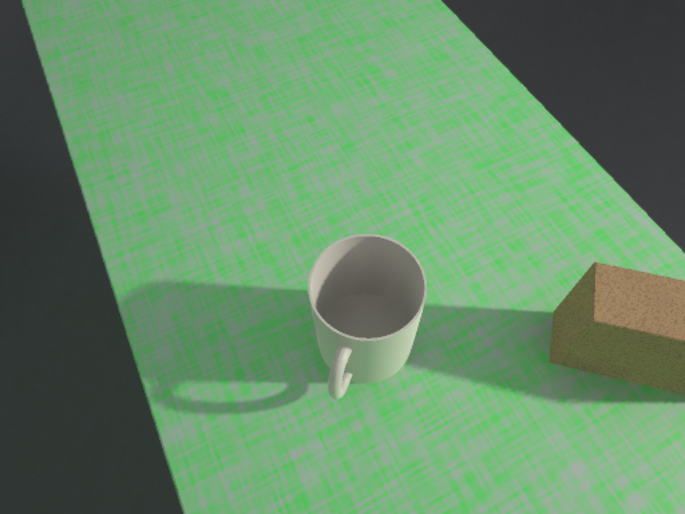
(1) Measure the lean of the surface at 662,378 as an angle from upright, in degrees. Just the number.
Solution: 0
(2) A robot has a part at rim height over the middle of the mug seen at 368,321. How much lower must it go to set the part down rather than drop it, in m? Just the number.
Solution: 0.10
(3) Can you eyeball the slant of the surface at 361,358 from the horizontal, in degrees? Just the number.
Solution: 90
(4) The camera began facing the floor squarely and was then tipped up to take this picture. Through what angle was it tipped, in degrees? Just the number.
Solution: 29
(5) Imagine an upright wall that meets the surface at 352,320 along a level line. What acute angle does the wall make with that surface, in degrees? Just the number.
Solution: 90
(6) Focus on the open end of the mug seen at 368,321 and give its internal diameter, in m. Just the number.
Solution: 0.08
